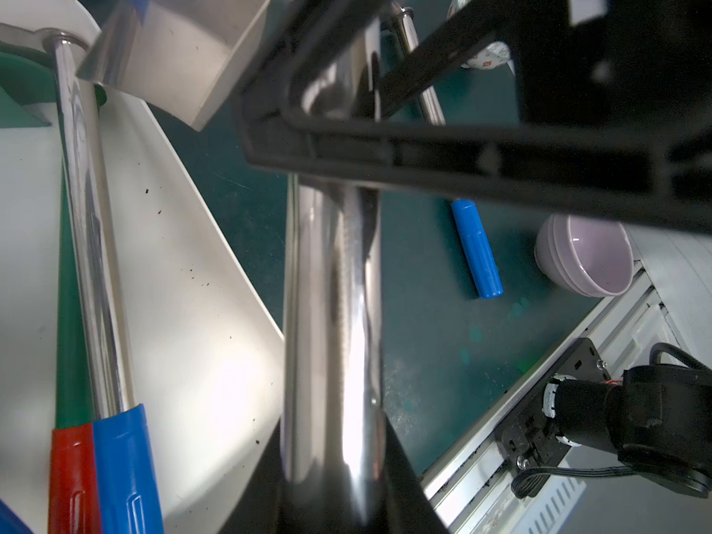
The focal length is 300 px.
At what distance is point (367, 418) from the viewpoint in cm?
6.3

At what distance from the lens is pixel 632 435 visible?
28.0cm

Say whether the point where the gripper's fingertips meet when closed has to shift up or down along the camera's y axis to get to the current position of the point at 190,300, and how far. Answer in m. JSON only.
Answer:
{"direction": "up", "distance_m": 0.023}

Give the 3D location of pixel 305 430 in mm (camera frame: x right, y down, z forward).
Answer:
(-11, 31, 61)

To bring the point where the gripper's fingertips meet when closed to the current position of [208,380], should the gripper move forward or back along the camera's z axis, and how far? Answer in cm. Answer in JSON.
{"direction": "forward", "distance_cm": 12.9}

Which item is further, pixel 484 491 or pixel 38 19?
pixel 484 491

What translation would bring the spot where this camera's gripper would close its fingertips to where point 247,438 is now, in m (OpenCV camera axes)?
(-0.077, 0.078, 0.135)

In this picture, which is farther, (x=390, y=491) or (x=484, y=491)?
(x=484, y=491)

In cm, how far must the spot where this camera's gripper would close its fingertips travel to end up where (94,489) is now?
18.4

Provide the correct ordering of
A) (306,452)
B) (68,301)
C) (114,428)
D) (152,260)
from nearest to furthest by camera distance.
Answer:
(306,452) → (114,428) → (68,301) → (152,260)

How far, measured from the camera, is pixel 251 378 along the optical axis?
23.9 centimetres

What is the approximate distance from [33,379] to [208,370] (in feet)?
0.352

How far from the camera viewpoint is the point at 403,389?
11.79 inches

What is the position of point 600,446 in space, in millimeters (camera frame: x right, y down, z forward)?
(236, 162, 316)

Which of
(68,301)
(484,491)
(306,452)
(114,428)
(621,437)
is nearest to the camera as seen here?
(306,452)

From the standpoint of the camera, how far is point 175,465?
20.7 cm

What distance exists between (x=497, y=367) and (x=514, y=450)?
7.6 centimetres

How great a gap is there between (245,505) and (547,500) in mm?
402

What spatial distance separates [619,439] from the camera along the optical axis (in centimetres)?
29.0

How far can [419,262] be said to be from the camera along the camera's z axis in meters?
0.337

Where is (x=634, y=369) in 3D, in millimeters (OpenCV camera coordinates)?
(257, 88, 302)

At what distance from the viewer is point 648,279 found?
509 millimetres

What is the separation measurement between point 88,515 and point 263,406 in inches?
4.51

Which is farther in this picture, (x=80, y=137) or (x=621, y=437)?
(x=621, y=437)

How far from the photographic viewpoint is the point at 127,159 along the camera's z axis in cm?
22.9

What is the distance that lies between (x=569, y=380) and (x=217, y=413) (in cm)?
36.5

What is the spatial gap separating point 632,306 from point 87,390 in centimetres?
65.0
